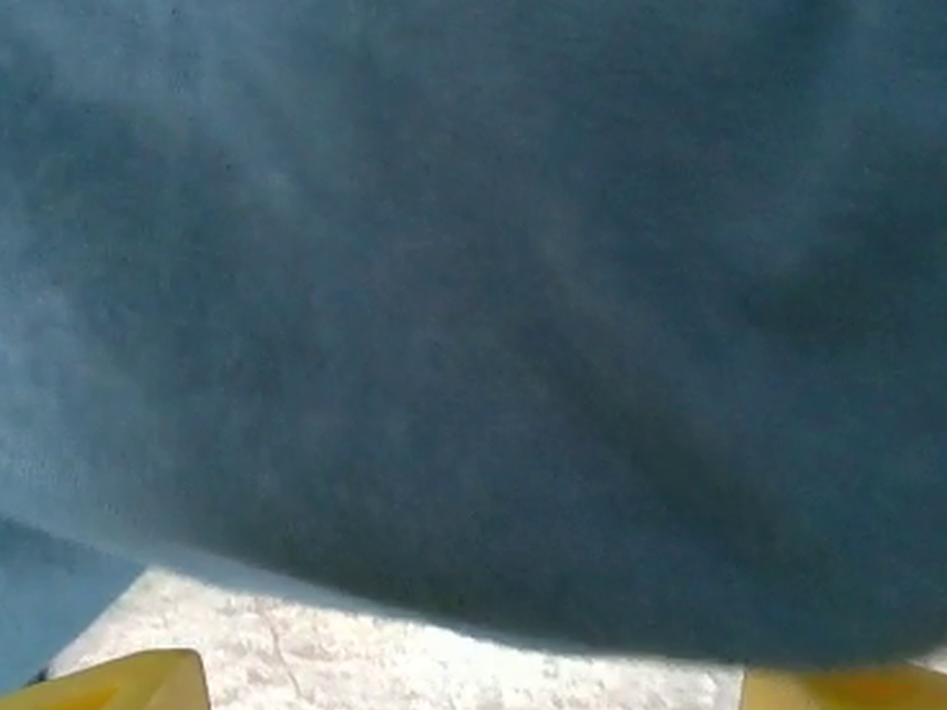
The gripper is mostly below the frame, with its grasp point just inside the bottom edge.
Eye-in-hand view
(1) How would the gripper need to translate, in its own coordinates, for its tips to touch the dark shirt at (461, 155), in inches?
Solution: 0.0 inches left, 1.4 inches up, 2.1 inches forward
